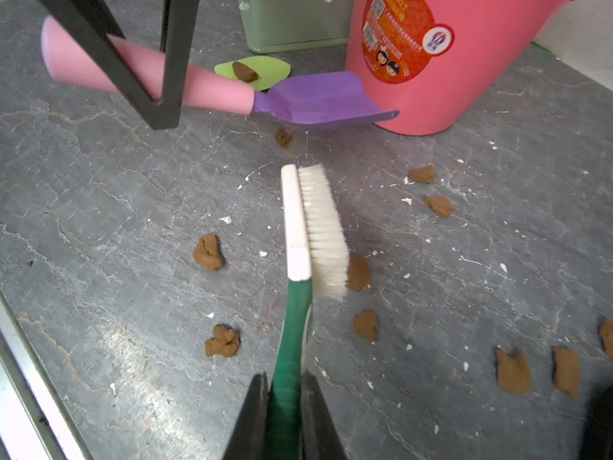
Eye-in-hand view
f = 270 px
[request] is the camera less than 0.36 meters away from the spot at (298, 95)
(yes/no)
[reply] yes
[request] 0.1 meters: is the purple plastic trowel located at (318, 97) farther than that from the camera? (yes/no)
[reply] yes
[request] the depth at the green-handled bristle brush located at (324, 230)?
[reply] It's roughly 0.130 meters from the lens.
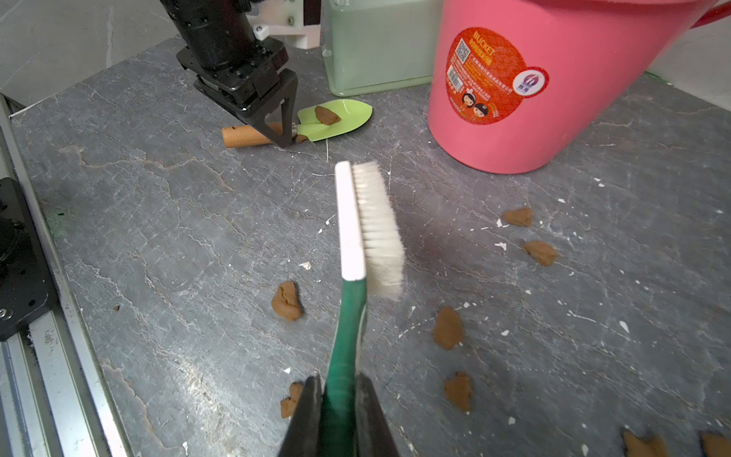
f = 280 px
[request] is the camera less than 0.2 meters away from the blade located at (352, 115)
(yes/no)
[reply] no
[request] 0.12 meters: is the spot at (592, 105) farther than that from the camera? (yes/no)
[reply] yes
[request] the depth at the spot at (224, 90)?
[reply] It's roughly 0.229 meters from the lens.
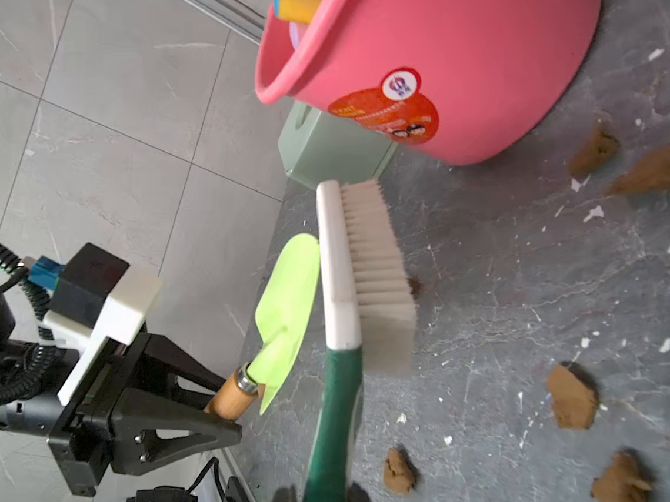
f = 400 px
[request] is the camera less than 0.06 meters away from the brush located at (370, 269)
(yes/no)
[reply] no
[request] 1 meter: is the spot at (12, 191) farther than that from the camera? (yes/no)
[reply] no
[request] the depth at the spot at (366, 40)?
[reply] It's roughly 0.230 meters from the lens.
